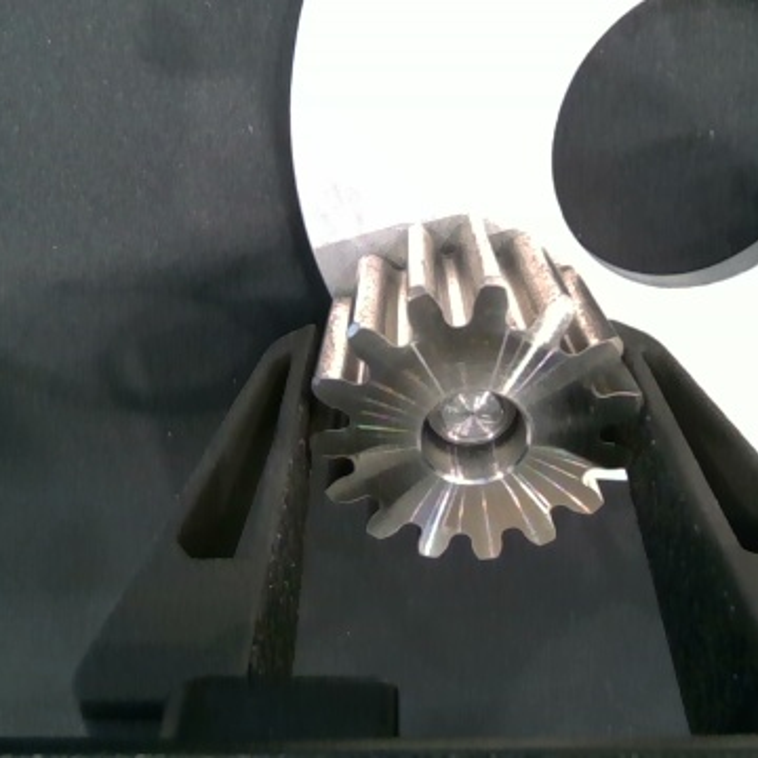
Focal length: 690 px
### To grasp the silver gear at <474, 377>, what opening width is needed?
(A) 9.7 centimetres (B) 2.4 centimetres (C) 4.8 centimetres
(C) 4.8 centimetres

